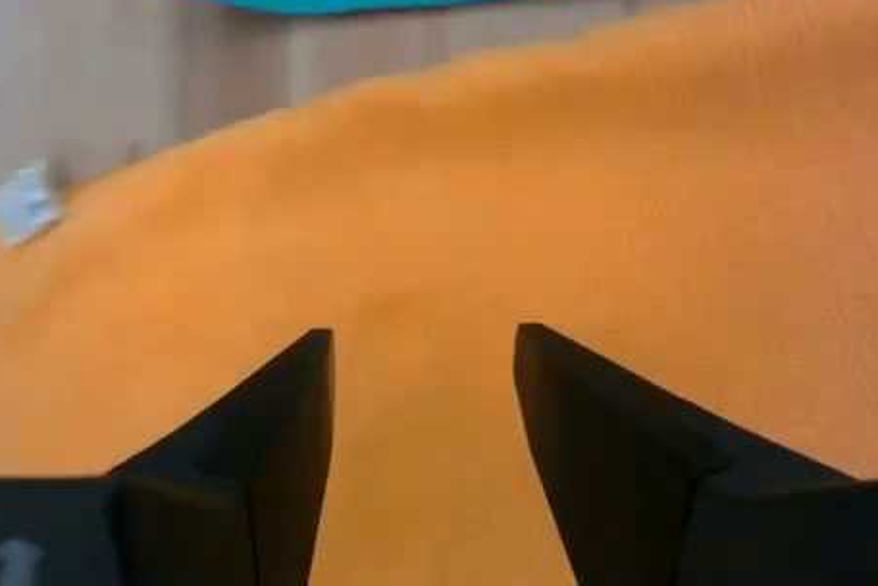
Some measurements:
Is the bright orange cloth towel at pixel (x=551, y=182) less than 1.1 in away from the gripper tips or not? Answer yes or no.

no

